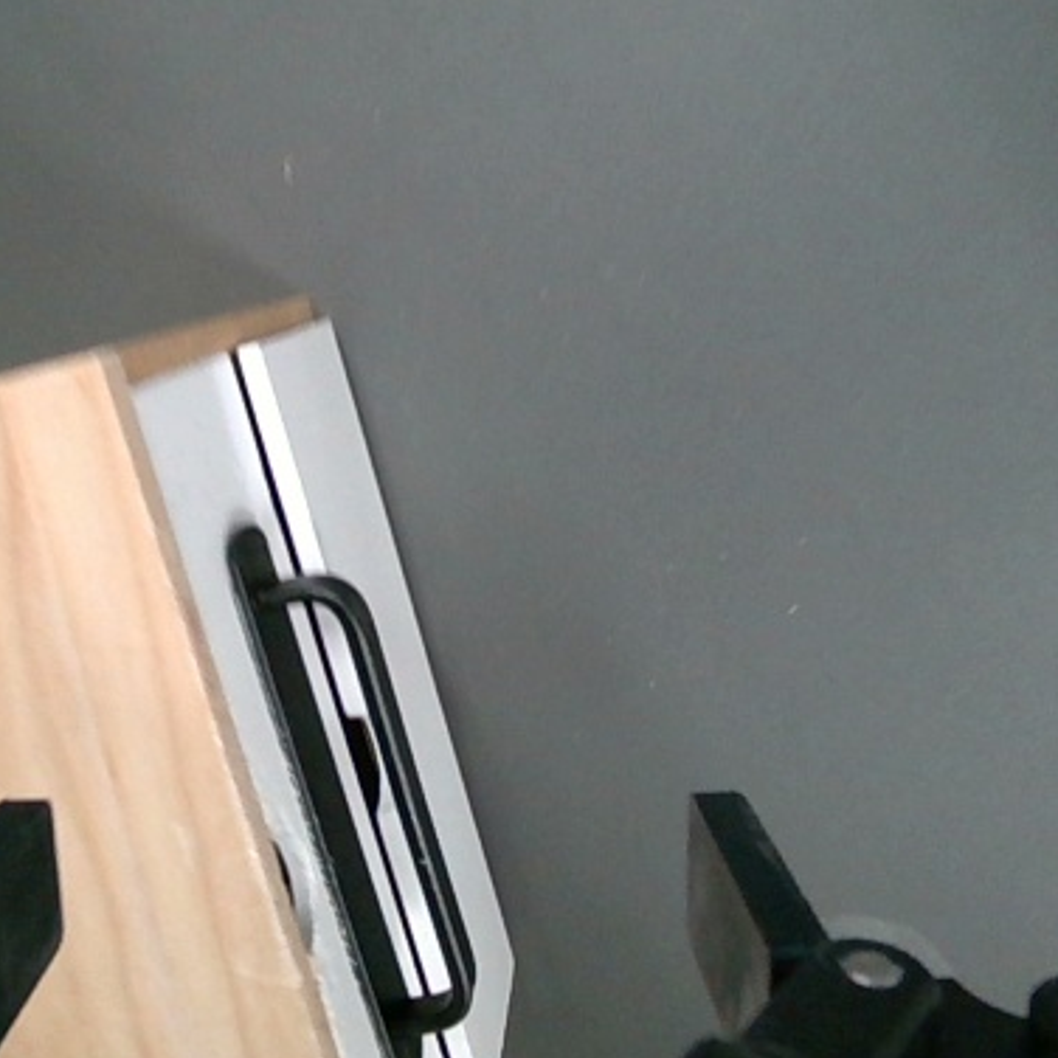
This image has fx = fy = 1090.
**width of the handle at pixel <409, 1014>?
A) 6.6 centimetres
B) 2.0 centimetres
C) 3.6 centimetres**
C) 3.6 centimetres

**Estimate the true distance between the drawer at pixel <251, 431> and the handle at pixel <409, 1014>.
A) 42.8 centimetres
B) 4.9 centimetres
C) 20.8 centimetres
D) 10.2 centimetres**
C) 20.8 centimetres

